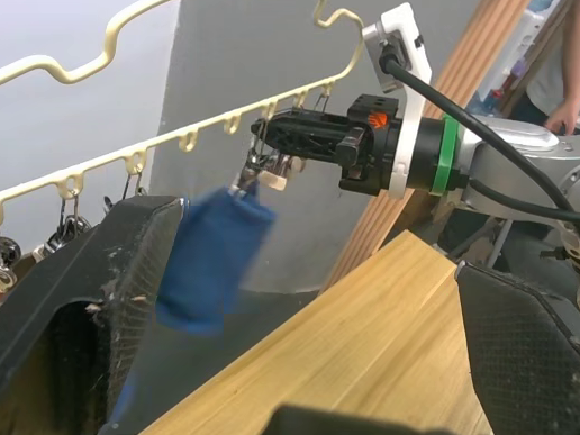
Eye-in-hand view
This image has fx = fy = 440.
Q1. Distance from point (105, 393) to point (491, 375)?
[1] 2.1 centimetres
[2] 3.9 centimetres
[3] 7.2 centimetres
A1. [3] 7.2 centimetres

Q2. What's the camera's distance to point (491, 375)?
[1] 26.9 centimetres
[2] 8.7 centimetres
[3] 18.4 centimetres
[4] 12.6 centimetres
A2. [2] 8.7 centimetres

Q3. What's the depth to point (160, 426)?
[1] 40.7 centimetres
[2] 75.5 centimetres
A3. [1] 40.7 centimetres

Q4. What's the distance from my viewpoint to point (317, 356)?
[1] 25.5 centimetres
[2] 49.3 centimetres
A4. [2] 49.3 centimetres

